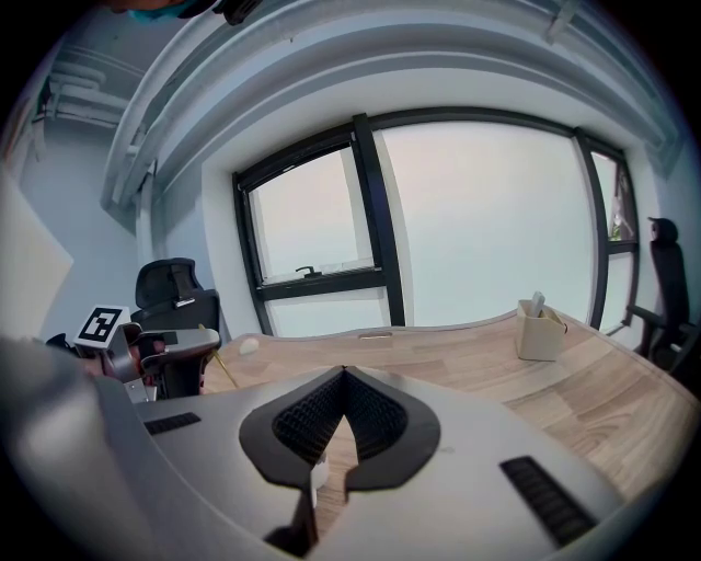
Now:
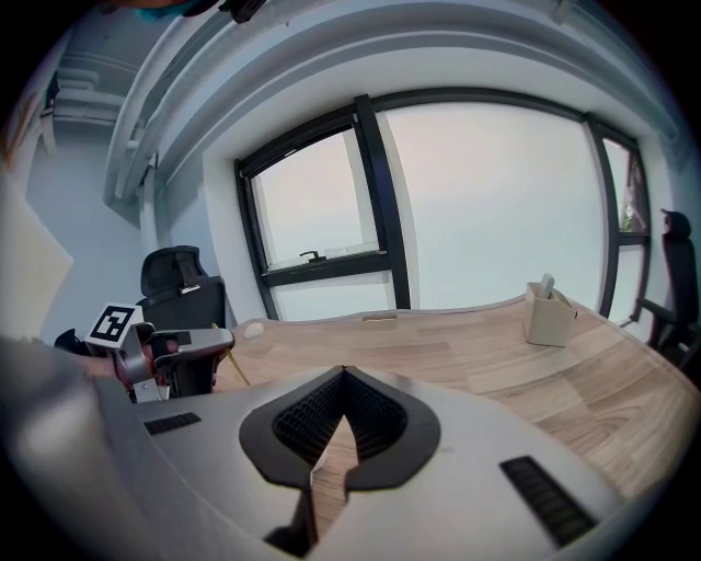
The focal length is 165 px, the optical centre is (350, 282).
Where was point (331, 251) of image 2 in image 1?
[326, 267]
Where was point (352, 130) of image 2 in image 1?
[349, 149]
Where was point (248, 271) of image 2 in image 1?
[243, 284]
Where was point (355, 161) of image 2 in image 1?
[351, 179]
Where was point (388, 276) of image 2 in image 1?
[383, 293]
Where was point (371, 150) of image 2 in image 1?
[368, 168]
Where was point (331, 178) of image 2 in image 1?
[328, 194]
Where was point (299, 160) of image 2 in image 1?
[297, 176]
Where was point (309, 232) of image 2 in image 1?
[305, 247]
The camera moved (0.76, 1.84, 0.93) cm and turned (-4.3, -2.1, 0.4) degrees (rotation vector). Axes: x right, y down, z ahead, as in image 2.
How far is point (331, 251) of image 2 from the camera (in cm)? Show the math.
In image 1: (326, 267)
Lens distortion: small
With the camera's turn undone = (326, 267) rotated by (4.3, 2.1, -0.4) degrees = (332, 255)
Shift in y = 255 - 251 = 4 px, too small to triangulate
Estimated depth ≈ 92.4 cm
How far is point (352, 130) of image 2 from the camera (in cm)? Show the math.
In image 1: (349, 149)
Lens distortion: too large to triangulate
Estimated depth ≈ 68.7 cm
